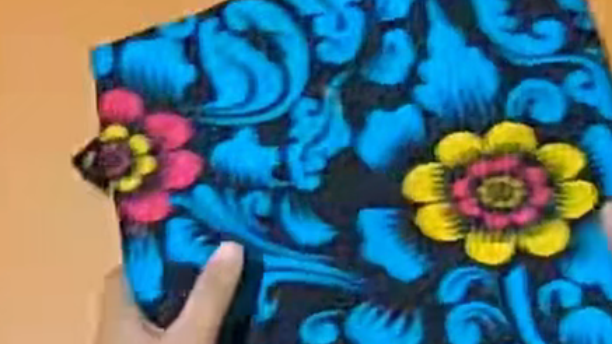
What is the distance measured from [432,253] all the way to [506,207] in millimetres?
44

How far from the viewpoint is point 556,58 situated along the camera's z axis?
54.1cm

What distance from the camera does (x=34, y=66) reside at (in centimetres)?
81.4

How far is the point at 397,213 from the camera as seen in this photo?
533 mm

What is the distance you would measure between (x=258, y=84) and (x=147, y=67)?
5.8 centimetres

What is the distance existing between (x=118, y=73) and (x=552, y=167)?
0.227 metres

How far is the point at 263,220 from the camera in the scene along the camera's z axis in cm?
53.2

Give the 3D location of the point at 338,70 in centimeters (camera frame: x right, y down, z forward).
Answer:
(1.7, -5.2, 54.9)

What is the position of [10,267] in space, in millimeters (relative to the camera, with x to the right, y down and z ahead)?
(-215, 71, 807)

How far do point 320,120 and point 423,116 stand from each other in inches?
2.09

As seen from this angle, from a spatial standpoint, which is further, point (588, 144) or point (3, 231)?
point (3, 231)

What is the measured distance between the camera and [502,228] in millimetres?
522

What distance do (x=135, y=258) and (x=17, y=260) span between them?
313 millimetres

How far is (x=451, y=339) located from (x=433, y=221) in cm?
5.9

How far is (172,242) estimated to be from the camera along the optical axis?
1.735 feet

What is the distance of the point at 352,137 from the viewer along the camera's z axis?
21.28 inches

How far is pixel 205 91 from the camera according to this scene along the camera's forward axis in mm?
553

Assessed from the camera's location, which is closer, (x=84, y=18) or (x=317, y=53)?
(x=317, y=53)

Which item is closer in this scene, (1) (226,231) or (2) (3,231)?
(1) (226,231)

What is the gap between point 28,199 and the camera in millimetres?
818

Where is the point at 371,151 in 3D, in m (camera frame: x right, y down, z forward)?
(0.034, -0.010, 0.539)
